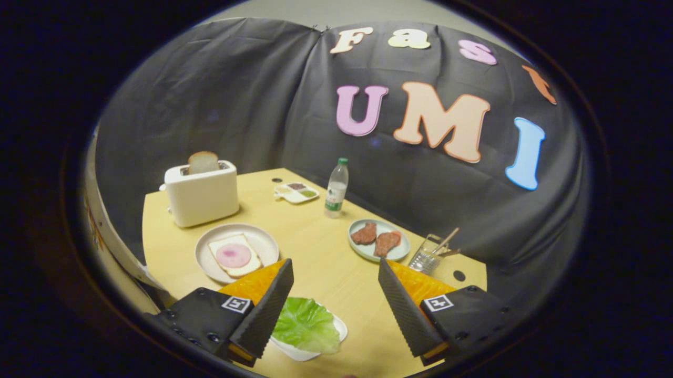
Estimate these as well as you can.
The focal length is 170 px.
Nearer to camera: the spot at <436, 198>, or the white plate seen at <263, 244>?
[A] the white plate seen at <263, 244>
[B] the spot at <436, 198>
[A] the white plate seen at <263, 244>
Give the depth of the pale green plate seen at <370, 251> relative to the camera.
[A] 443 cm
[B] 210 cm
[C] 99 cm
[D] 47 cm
[D] 47 cm
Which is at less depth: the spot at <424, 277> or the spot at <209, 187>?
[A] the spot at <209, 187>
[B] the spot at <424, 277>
[B] the spot at <424, 277>
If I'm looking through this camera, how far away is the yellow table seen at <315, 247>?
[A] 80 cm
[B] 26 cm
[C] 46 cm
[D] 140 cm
[C] 46 cm
